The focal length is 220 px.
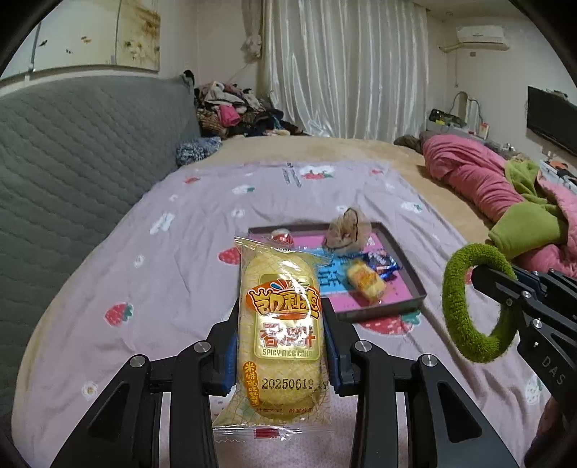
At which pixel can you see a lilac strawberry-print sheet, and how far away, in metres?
(180, 252), 0.450 metres

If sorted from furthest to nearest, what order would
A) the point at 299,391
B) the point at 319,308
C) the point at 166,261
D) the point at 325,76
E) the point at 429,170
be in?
the point at 325,76, the point at 429,170, the point at 166,261, the point at 319,308, the point at 299,391

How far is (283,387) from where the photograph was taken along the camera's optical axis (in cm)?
7.2

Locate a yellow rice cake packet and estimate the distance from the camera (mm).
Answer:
(281, 324), 89 mm

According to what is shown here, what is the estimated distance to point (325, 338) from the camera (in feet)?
0.30

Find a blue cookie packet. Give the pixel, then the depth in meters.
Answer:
[382, 265], 0.381 meters

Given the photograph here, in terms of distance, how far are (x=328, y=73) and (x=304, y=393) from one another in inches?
108.89

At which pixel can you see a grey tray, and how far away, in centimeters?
(408, 270), 38.1 centimeters

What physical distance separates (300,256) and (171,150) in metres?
1.22

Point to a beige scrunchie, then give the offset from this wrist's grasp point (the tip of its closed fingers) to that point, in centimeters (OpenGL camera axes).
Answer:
[348, 230], offset (13.3, 6.7, -32.1)

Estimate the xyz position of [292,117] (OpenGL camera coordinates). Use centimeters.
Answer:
(8.6, 144.2, -218.3)

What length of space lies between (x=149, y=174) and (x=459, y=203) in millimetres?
1304

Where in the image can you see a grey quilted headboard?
[72, 162]

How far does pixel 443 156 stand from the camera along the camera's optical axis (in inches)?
28.59

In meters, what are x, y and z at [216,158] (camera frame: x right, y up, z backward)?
(-0.364, 0.465, -1.079)

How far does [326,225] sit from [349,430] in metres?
0.40

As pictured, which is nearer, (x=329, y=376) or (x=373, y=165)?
(x=329, y=376)

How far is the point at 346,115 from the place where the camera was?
7.364ft

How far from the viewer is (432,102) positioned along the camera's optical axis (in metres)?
2.13

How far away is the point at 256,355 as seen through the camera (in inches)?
3.13

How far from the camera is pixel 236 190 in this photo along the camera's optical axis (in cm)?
67.6

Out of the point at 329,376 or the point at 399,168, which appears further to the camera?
the point at 399,168

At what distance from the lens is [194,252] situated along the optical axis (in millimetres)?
452
